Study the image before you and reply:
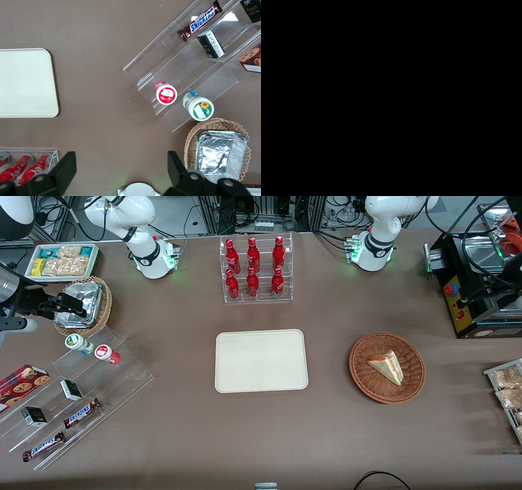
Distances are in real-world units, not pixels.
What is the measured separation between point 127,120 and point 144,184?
0.299 meters

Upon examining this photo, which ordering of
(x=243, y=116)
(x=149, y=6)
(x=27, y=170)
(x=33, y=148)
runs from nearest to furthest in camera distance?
(x=149, y=6) < (x=27, y=170) < (x=243, y=116) < (x=33, y=148)

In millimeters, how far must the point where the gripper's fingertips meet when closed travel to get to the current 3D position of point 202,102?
267

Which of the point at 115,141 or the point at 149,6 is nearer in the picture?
the point at 149,6

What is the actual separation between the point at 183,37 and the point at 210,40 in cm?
11.6

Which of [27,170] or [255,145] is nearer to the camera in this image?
[27,170]

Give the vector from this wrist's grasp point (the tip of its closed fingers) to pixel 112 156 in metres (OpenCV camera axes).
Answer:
(-0.076, 0.195, 0.513)

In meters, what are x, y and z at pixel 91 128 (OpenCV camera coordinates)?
(-0.166, 0.124, 0.639)

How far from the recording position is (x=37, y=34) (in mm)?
556

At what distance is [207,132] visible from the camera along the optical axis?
569mm

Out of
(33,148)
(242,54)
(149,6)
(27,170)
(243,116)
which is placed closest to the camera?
(242,54)

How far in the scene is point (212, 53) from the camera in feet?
1.390

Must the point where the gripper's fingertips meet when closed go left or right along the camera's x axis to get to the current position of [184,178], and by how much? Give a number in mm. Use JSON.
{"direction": "right", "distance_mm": 41}

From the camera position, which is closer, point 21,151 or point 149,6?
point 149,6

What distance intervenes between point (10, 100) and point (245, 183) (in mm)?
1040

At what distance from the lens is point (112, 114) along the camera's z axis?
62.0 centimetres

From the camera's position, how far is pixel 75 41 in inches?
21.92

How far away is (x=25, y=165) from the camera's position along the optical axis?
616mm

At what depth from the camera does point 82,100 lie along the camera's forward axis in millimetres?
611

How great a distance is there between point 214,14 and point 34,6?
590mm

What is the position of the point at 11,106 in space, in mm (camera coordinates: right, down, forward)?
(-488, 33, 628)

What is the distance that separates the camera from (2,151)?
0.682 m

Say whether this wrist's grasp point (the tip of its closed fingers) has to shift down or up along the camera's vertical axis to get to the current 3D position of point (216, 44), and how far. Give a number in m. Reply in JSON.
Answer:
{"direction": "up", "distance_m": 0.196}

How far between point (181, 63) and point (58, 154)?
2.028 feet

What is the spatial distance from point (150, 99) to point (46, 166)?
48.6 cm

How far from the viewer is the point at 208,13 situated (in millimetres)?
472

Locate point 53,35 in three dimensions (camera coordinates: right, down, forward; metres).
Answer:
(-0.278, -0.224, 0.554)
